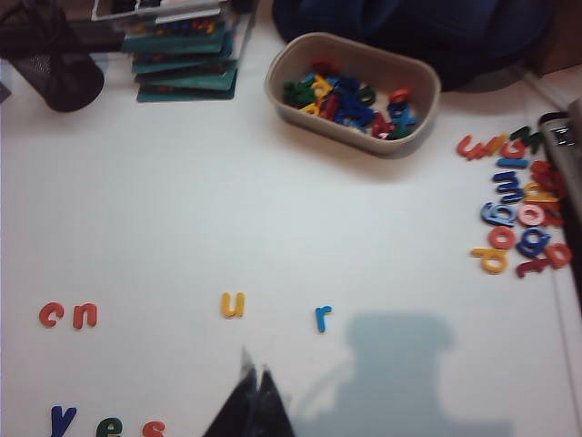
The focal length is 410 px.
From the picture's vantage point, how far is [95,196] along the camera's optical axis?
49.4 cm

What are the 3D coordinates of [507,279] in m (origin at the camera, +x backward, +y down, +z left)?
(-0.405, 0.061, -0.206)

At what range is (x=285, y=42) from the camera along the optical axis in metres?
0.562

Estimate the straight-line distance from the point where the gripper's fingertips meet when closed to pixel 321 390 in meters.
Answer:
0.313

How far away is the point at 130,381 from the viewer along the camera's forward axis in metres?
0.403

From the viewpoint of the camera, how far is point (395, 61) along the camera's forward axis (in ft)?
1.535

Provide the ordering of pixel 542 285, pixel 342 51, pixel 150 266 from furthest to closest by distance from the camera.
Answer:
1. pixel 342 51
2. pixel 150 266
3. pixel 542 285

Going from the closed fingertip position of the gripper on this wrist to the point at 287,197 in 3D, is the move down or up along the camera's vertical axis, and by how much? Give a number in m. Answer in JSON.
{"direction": "up", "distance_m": 0.060}

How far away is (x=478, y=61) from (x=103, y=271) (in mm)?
461

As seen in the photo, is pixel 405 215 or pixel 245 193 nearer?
pixel 405 215

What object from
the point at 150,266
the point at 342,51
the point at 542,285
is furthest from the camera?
the point at 342,51

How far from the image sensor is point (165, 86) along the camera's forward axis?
1.793 feet

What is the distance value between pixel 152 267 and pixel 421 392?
0.976 ft

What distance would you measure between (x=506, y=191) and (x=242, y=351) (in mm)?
319

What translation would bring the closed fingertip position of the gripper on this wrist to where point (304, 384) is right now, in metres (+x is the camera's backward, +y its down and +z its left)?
(-0.290, 0.118, -0.016)

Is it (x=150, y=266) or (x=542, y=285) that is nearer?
(x=542, y=285)

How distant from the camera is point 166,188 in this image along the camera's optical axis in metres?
0.488

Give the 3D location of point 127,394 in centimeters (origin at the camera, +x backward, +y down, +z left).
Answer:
(-39.8, 17.0, 16.1)

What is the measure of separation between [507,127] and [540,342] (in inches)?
9.33

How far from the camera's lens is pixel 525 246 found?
1.355 feet

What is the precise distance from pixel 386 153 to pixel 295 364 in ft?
0.812

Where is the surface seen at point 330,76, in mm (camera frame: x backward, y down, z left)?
(-515, -174, -43)

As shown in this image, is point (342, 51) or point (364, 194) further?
point (342, 51)

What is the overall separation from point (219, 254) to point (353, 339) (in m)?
0.165

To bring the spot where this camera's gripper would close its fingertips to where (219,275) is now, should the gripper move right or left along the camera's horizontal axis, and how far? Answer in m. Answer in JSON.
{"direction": "left", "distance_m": 0.072}

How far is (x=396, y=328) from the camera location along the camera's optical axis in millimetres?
397

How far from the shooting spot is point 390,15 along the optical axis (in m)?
0.444
